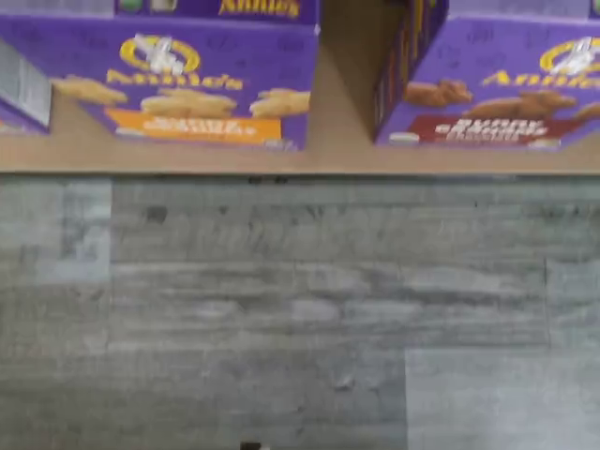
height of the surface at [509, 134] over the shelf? 48 millimeters
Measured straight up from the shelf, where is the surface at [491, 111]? 94 millimeters
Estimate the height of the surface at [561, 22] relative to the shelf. 199 millimeters
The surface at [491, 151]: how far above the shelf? 0 millimeters
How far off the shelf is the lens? 418 millimeters
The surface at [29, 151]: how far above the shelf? 0 millimeters
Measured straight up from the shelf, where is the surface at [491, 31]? 190 millimeters
